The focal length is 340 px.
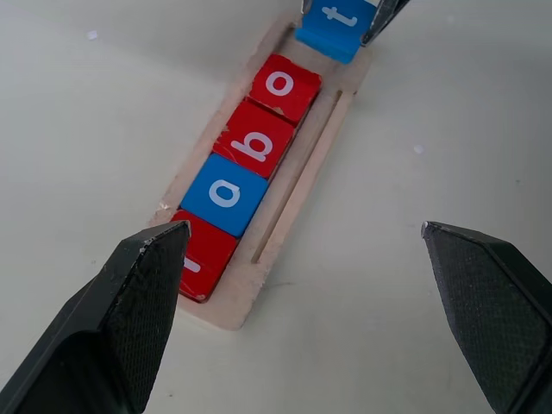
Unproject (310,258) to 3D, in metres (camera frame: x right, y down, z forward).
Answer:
(0.017, 0.024, 0.162)

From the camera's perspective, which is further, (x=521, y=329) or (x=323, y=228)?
(x=323, y=228)

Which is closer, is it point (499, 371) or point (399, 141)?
point (499, 371)

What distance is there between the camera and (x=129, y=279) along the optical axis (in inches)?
2.55

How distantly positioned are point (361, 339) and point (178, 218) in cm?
9.9

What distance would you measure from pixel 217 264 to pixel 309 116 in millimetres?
89

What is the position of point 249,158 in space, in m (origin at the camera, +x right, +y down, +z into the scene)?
(-0.012, -0.024, 0.161)

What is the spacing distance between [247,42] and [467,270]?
6.47 inches

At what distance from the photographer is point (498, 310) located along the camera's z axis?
68mm

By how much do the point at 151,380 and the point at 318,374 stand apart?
0.094 m

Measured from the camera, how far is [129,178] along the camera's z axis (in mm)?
161

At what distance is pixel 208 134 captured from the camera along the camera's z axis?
0.555 feet

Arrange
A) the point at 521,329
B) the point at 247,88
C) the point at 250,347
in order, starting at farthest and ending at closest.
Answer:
the point at 247,88, the point at 250,347, the point at 521,329

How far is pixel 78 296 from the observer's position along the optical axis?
0.063 metres

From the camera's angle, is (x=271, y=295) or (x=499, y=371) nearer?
(x=499, y=371)

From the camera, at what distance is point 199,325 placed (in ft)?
0.488

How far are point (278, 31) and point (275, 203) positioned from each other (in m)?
0.103

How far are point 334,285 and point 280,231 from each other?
36 millimetres

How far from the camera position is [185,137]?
17.0 centimetres

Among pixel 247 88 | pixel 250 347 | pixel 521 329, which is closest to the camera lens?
pixel 521 329

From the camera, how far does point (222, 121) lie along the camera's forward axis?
0.172 m

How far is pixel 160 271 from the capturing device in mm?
79

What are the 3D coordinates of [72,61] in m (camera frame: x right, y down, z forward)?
(-0.104, -0.075, 0.172)
